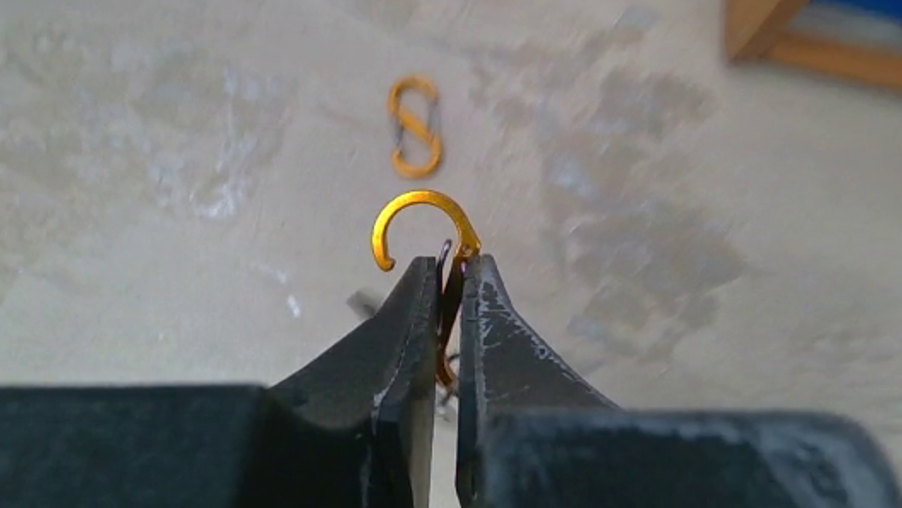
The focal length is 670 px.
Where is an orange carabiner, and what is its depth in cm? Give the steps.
Location: (405, 120)
Edge pixels: (393, 128), (435, 125)
Apparent size = √((435 − 393)² + (128 − 125)²) = 42 px
True size ≈ 2.1 cm
Distance from the camera = focal length × true size ÷ apparent size = 670 × 2.1 ÷ 42 = 33.5 cm
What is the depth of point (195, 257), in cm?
28.8
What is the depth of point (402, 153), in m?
0.316
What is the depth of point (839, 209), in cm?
32.8
